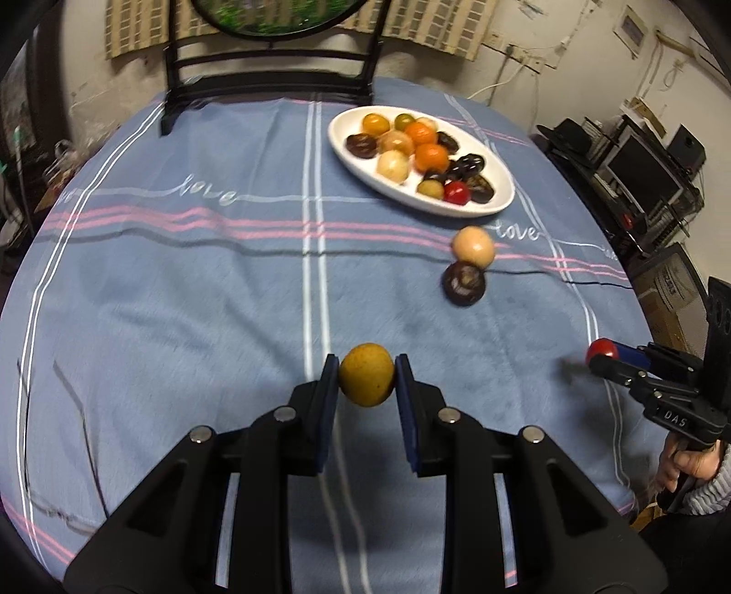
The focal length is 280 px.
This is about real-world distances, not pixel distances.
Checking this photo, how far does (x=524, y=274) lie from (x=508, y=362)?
112 mm

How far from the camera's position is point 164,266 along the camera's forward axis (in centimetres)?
19.0

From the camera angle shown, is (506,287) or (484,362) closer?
(484,362)

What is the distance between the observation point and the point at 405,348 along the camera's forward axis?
0.688ft

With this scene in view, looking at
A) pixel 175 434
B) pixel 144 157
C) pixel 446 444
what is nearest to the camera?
pixel 446 444

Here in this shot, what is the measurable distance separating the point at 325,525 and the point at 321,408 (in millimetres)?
112

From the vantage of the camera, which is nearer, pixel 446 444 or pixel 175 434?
pixel 446 444

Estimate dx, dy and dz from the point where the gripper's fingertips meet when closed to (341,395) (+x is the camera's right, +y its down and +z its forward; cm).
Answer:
(-1.5, 3.5, 4.7)

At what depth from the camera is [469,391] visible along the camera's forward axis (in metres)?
0.198

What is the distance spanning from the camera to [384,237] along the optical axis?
265 millimetres

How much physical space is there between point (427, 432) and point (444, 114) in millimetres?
565

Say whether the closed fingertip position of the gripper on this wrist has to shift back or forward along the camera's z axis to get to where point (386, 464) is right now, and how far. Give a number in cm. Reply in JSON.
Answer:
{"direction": "forward", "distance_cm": 2.5}

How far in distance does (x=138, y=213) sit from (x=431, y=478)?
0.348 metres

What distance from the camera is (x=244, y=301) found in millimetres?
200

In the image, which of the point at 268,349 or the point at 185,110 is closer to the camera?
the point at 268,349

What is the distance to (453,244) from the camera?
0.272 meters

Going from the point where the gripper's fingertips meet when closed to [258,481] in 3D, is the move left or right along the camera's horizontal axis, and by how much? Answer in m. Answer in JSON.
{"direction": "left", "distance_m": 0.024}

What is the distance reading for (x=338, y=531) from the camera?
0.404 ft

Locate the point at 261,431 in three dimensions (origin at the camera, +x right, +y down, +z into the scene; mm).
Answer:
(-30, 40, 69)

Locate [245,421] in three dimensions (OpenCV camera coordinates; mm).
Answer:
(-76, 84, 153)

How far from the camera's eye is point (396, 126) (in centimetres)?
36.2

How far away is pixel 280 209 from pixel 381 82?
48.5 cm

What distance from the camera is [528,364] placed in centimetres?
21.9

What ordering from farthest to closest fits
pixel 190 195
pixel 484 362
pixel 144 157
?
pixel 144 157, pixel 190 195, pixel 484 362

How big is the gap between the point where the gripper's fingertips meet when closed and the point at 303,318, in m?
0.090

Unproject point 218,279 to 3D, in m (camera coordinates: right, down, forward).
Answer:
(-0.117, -0.008, 0.202)

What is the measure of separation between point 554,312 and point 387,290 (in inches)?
7.60
